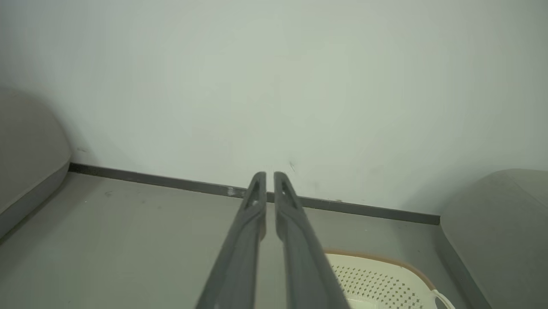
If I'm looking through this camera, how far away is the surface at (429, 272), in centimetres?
The surface at (429, 272) sits about 57.8 centimetres away.
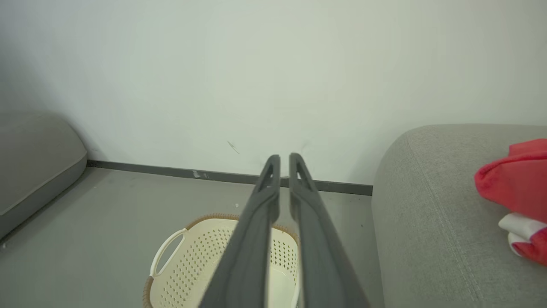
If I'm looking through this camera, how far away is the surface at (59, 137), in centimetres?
The surface at (59, 137) sits about 83.6 centimetres away.
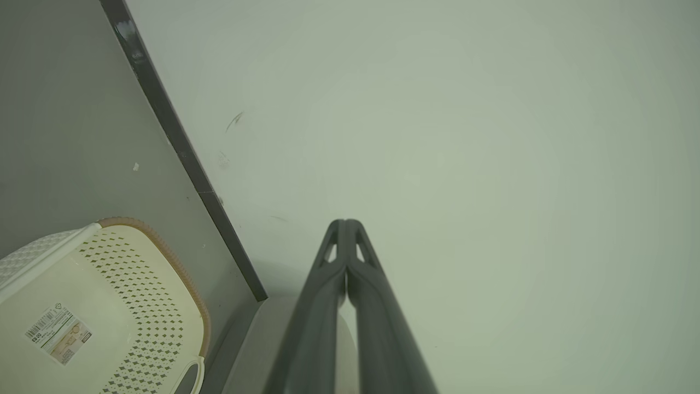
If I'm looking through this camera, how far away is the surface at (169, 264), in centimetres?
The surface at (169, 264) sits about 40.1 centimetres away.
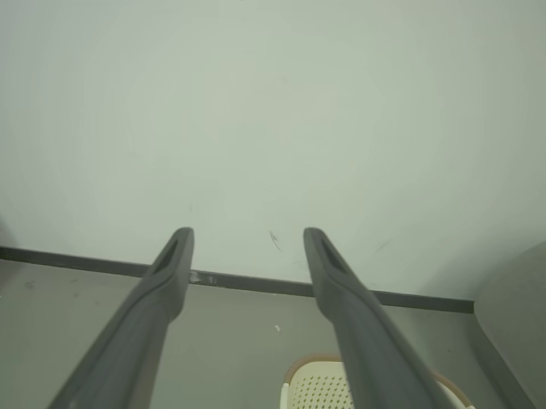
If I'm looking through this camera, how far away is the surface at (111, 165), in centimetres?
The surface at (111, 165) sits about 57.2 centimetres away.
